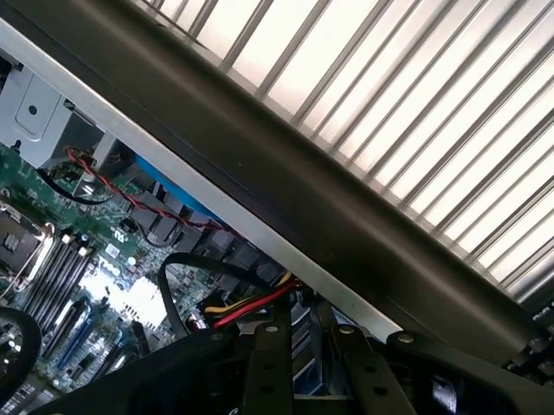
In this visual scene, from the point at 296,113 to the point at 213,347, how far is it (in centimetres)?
24.4

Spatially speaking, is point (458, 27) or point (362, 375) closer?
point (362, 375)

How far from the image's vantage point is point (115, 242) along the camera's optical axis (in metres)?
0.344

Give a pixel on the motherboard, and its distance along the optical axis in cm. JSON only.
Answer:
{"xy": [104, 277], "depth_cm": 35.7}

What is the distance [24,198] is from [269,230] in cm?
32.6

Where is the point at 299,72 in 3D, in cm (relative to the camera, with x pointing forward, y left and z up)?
(29.3, -1.9, 12.0)

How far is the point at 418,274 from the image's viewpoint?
5.69 inches

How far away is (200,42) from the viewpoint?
29.5cm

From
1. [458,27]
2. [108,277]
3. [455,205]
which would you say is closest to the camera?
[458,27]

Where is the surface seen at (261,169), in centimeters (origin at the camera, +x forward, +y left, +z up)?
(14.2, 0.6, 1.7)

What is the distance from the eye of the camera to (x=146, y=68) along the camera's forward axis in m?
0.140

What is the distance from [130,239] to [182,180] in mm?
221

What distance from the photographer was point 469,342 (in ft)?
0.483

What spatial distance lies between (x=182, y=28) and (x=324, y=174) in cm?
23.2

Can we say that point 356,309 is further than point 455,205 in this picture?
No

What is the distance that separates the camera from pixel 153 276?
0.346 metres

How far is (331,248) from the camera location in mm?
145

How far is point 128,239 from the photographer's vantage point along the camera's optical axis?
34.0 centimetres
